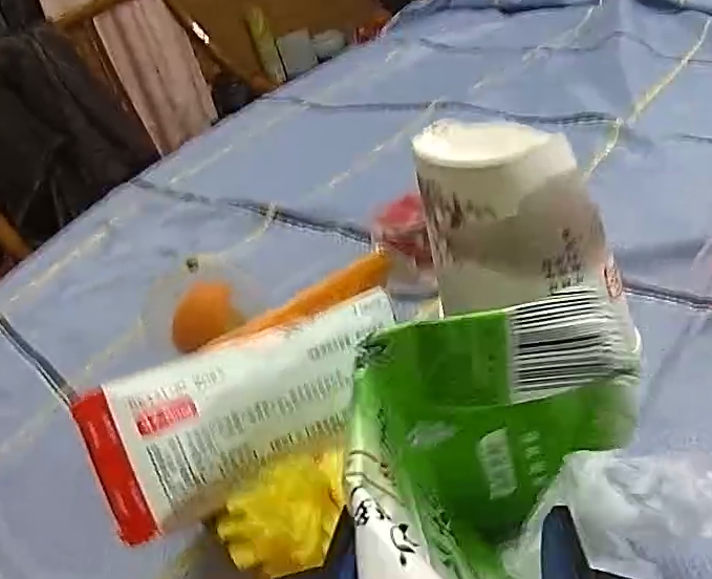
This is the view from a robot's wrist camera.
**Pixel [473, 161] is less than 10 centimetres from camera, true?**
No.

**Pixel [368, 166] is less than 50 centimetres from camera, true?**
Yes.

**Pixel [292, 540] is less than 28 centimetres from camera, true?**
Yes.

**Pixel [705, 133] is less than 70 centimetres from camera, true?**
Yes.

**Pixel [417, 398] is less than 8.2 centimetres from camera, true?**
No.

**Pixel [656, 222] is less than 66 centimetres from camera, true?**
Yes.

